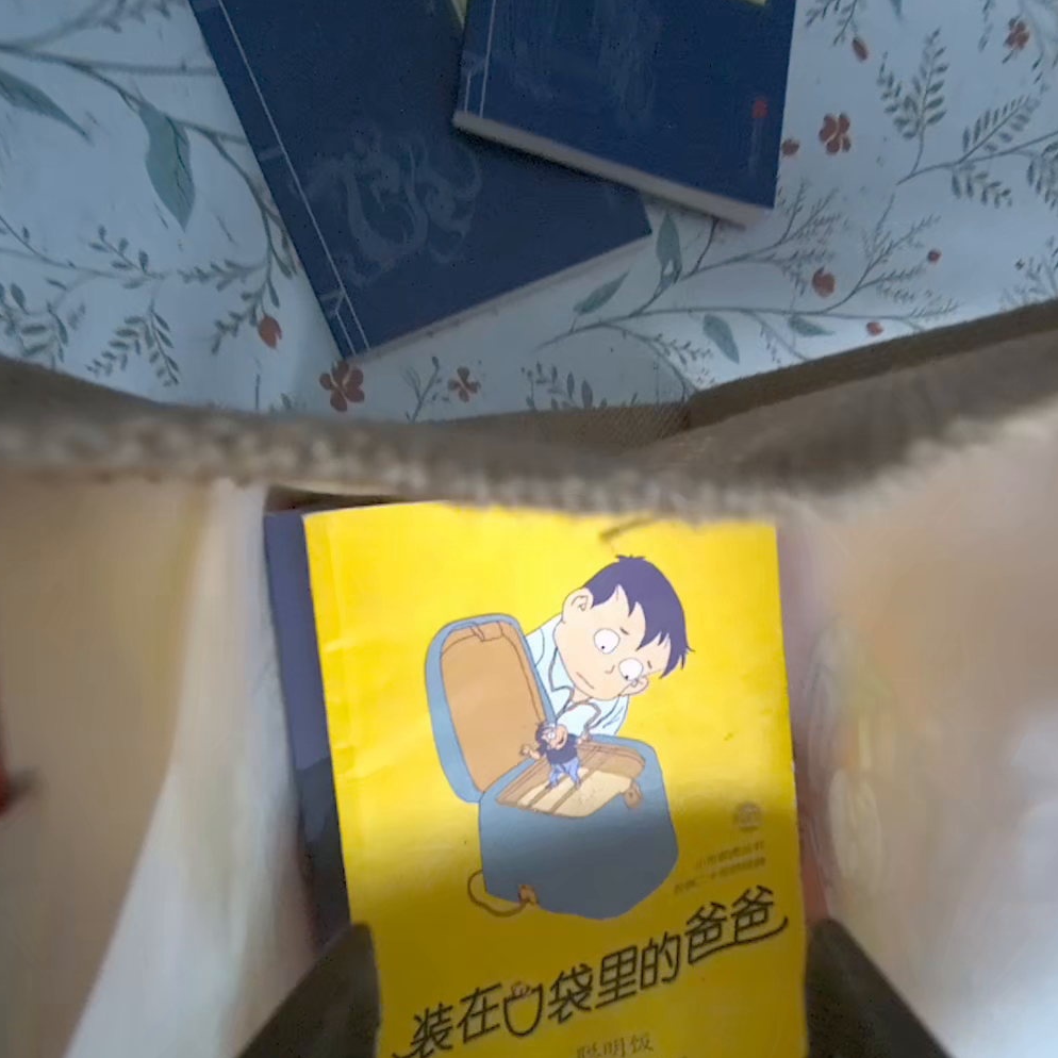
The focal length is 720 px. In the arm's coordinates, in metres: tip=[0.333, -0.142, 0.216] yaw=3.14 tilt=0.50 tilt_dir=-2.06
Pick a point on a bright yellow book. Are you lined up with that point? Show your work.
Bright yellow book: at (554, 661)
Where the gripper would land: (493, 738)
Gap right in the picture: about 0.016 m
Gap up in the picture: about 0.020 m
Picture right, in the arm's axes = (cos(yaw), sin(yaw)) = (cos(3.14), sin(3.14)) = (-1.000, 0.002)
Picture up, in the arm's axes = (-sin(yaw), cos(yaw)) = (-0.002, -1.000)
Move = gap right * picture right + gap up * picture up = 0.016 * (-1.000, 0.002) + 0.020 * (-0.002, -1.000) = (-0.016, -0.020) m
New position = tip + move = (0.333, -0.142) + (-0.016, -0.020) = (0.317, -0.162) m
Distance to move = sqrt((-0.016)^2 + (-0.020)^2) = 0.026 m
Lined up (within 0.02 m)? 0.026 >= 0.02, so no
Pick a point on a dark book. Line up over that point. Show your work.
Dark book: at (631, 13)
Where the gripper would land: (493, 738)
Gap right in the picture: about 0.064 m
Gap up in the picture: about 0.238 m
Picture right, in the arm's axes = (cos(yaw), sin(yaw)) = (cos(3.14), sin(3.14)) = (-1.000, 0.002)
Picture up, in the arm's axes = (-sin(yaw), cos(yaw)) = (-0.002, -1.000)
Move = gap right * picture right + gap up * picture up = 0.064 * (-1.000, 0.002) + 0.238 * (-0.002, -1.000) = (-0.064, -0.238) m
New position = tip + move = (0.333, -0.142) + (-0.064, -0.238) = (0.269, -0.380) m
Distance to move = sqrt((-0.064)^2 + (-0.238)^2) = 0.246 m
Lined up already (within 0.02 m)? 0.246 >= 0.02, so no
